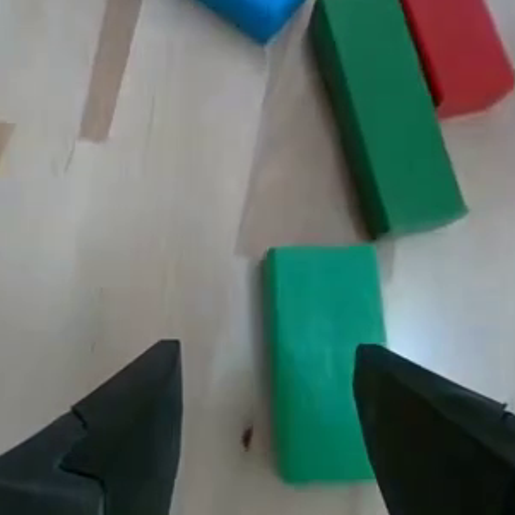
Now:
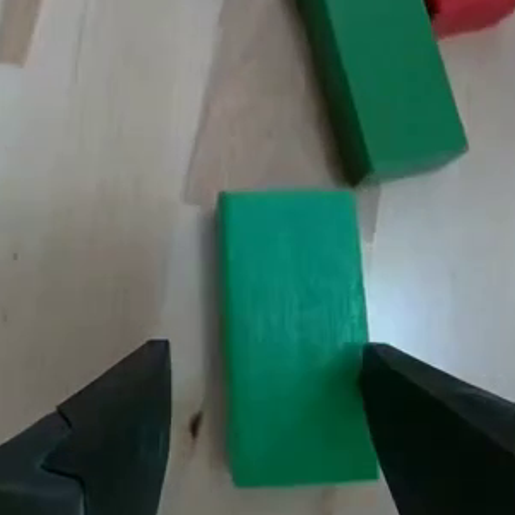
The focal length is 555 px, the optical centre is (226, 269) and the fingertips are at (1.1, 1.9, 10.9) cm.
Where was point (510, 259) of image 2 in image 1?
[505, 300]
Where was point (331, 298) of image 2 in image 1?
[358, 330]
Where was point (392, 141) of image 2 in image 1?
[405, 204]
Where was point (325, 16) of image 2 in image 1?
[350, 104]
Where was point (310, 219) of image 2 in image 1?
[339, 268]
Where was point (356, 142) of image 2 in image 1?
[376, 206]
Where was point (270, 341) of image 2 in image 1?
[309, 365]
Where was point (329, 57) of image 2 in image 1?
[353, 137]
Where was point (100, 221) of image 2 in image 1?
[168, 269]
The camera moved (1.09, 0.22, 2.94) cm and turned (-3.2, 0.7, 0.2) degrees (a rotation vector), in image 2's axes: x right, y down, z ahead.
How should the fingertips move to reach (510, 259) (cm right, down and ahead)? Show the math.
Match in image 1: (505, 300)
Lens distortion: small
Corrected for the turn = (505, 300) rotated by (3.2, -0.7, -0.2) degrees = (496, 268)
Shift in x = 496 - 510 = -14 px
Pixels from centre = 496 - 226 = 270 px
Depth = (focal length · move right - pixels from centre · move ahead) / shift = (555 · 1.09 - 270 · 2.94) / (-14) = (604.95 - 793.8) / (-14) = -188.85 / (-14) = 13.5 cm
Right of the camera = (x - centre x) · depth / focal length = (510 - 226) · 13.5 / 555 = 6.9 cm
Down from the camera = (y - centre y) · depth / focal length = (259 - 269) · 13.5 / 555 = -0.2 cm
From the fingertips = (right, down, depth) - fingertips = (6.9, -0.2, 13.5) - (1.1, 1.9, 10.9) = (5.8, -2.1, 2.6) cm
Would the fingertips close on that exact spot? no
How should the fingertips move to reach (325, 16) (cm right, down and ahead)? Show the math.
Match in image 1: (350, 104)
Lens distortion: small
Corrected for the turn = (350, 104) rotated by (3.2, -0.7, -0.2) degrees = (344, 70)
Shift in y = 70 - 16 = 54 px
Pixels from centre = 70 - 269 = -199 px
Depth = (focal length · move down - pixels from centre · move ahead) / shift = (555 · 0.22 - (-199) · 2.94) / 54 = (122.1 - (-585.06)) / 54 = 707.16 / 54 = 13.1 cm
Right of the camera = (x - centre x) · depth / focal length = (325 - 226) · 13.1 / 555 = 2.3 cm
Down from the camera = (y - centre y) · depth / focal length = (16 - 269) · 13.1 / 555 = -6.0 cm
From the fingertips = (right, down, depth) - fingertips = (2.3, -6.0, 13.1) - (1.1, 1.9, 10.9) = (1.2, -7.9, 2.2) cm
Would the fingertips close on that exact spot? no
